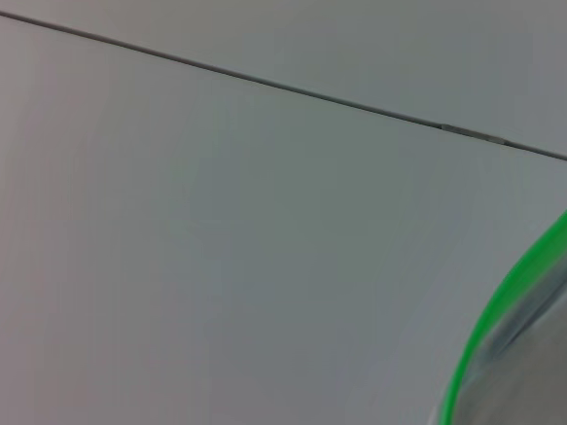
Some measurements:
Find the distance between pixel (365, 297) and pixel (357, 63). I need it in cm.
16.2
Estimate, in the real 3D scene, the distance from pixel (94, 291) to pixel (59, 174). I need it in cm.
8.6
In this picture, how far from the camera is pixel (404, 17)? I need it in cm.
41.5
